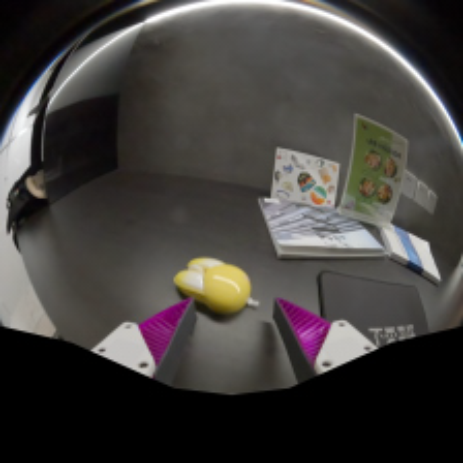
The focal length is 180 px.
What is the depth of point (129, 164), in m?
0.671
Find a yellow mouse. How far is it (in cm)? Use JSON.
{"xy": [222, 286], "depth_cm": 19.2}
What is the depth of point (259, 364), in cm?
14.6
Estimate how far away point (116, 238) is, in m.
0.290
